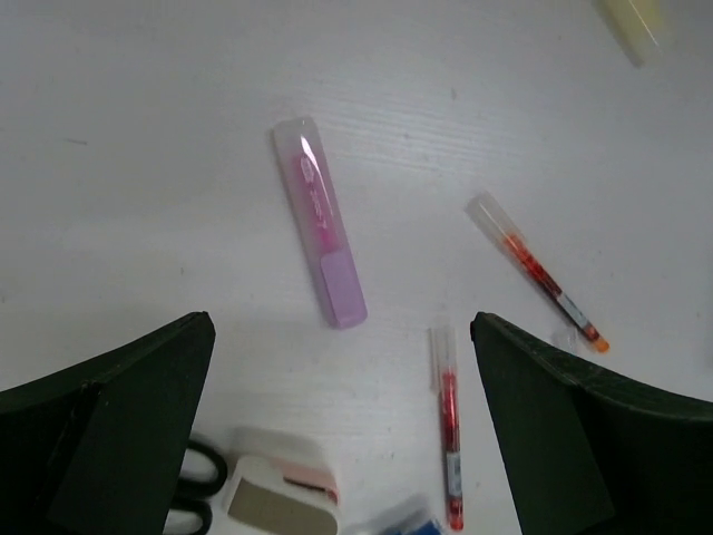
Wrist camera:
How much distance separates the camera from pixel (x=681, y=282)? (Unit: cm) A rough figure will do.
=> 31 cm
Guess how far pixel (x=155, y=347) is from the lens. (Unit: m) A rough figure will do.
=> 0.11 m
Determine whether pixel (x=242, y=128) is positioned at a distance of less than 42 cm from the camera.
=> yes
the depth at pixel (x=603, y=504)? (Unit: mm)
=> 74 mm
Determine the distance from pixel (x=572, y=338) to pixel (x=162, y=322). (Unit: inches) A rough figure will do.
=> 10 in
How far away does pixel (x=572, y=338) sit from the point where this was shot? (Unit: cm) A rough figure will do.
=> 29 cm
